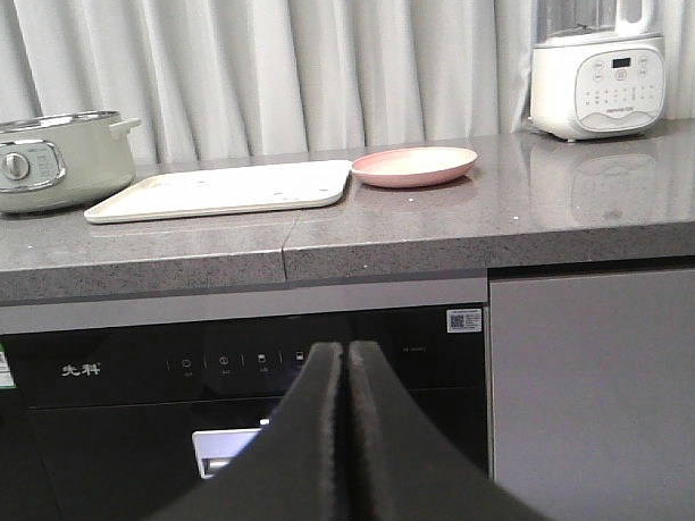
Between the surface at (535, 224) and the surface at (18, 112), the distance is 116.8 cm.
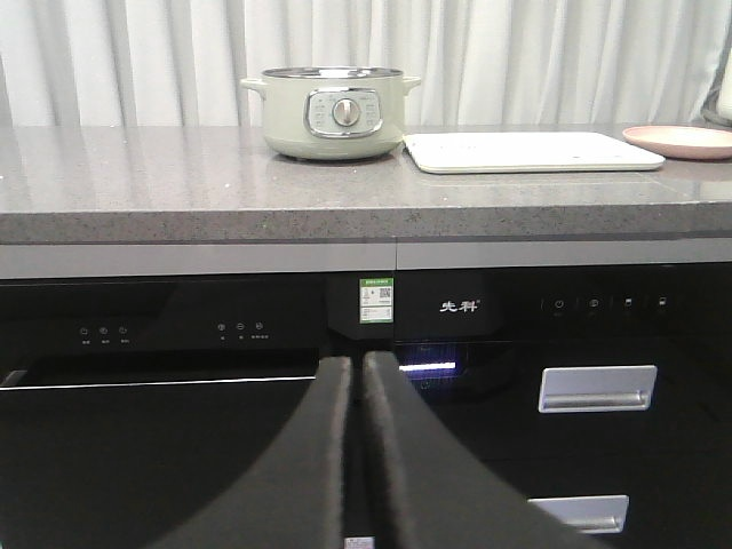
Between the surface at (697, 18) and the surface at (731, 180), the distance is 63.5 cm.
